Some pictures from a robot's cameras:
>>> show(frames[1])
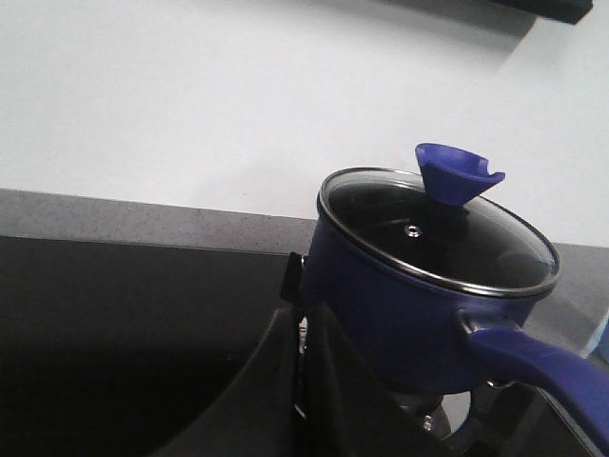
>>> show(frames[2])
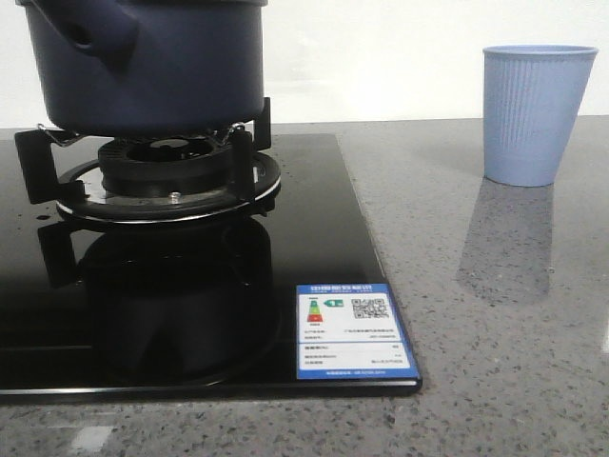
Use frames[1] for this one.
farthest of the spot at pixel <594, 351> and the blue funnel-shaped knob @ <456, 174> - The spot at pixel <594, 351>.
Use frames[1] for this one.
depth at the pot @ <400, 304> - 0.273m.
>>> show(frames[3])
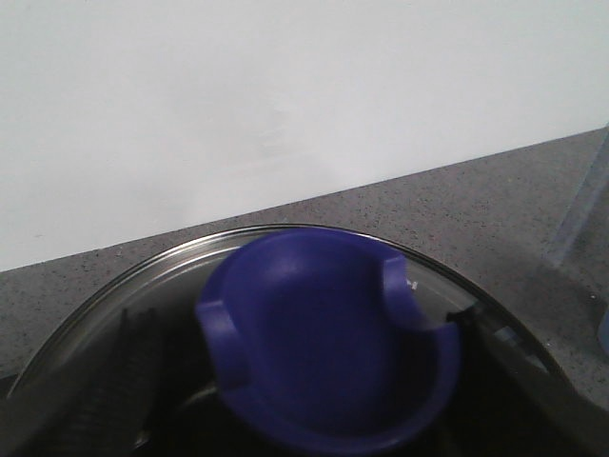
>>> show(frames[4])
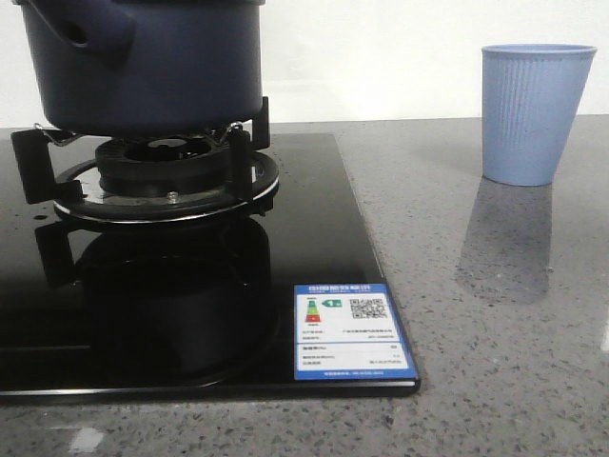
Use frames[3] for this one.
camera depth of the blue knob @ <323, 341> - 0.111m.
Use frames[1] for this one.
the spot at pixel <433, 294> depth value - 0.262m.
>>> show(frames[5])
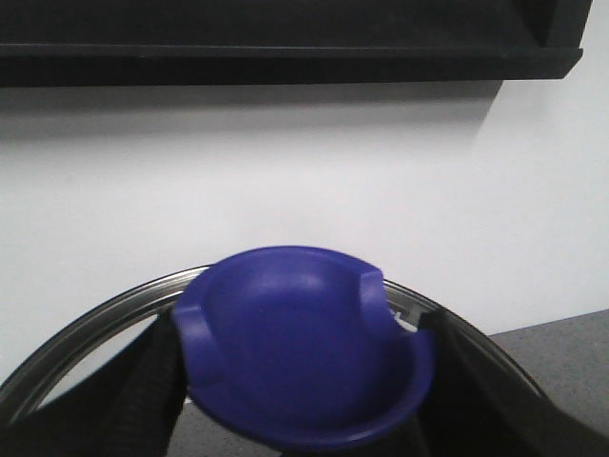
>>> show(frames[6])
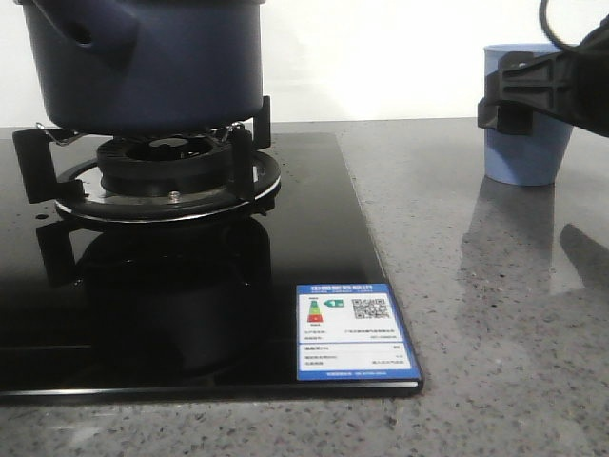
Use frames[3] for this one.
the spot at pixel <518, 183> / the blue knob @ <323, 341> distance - 0.462m.
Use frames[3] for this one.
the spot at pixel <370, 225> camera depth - 0.436m.
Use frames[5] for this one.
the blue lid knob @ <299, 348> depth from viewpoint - 0.114m.
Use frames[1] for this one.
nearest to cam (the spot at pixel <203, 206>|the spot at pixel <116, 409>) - The spot at pixel <116, 409>.
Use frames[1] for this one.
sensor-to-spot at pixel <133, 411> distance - 0.315m.
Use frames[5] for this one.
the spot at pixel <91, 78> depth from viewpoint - 0.258m.
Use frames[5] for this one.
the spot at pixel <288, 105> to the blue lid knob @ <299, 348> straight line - 0.277m.
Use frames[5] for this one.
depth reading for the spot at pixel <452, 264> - 0.483m.
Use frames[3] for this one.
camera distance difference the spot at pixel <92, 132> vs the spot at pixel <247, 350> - 0.222m.
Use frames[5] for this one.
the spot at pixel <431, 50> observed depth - 0.318m.
